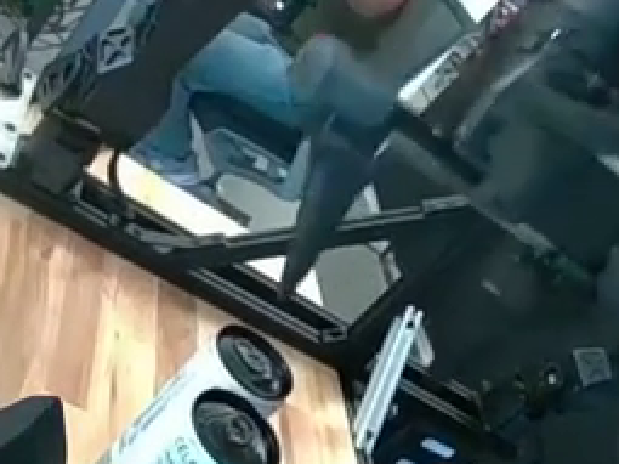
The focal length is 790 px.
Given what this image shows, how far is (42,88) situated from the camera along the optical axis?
69.6 cm

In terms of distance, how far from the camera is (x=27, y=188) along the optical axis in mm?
677

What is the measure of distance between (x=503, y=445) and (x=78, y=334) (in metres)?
0.565

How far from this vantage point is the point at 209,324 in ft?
2.422

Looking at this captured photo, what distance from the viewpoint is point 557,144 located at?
283 millimetres

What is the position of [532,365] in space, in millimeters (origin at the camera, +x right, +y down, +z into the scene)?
(267, 161, 943)

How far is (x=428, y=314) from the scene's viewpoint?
811 millimetres

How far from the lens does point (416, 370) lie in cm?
91.7

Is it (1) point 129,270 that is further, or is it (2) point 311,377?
(2) point 311,377

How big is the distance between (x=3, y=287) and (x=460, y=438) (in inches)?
22.15

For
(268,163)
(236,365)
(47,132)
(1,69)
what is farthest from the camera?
(268,163)

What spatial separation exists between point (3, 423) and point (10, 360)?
19.01 inches

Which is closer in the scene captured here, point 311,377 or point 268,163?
point 311,377

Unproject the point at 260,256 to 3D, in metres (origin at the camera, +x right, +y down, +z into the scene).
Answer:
(-0.048, 0.024, 0.758)

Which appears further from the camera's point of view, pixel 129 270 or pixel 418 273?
pixel 418 273

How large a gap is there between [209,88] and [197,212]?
120.3 cm

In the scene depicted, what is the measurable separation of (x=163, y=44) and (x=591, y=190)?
1.329ft

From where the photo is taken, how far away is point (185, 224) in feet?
2.710

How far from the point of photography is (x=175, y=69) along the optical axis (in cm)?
61.4

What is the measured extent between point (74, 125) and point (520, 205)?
1.546ft

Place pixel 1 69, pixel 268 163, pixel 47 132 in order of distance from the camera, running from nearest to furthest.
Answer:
1. pixel 47 132
2. pixel 1 69
3. pixel 268 163

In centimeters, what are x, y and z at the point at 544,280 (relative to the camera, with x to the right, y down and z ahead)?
(9.8, 2.1, 33.3)

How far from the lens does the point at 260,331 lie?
797 millimetres
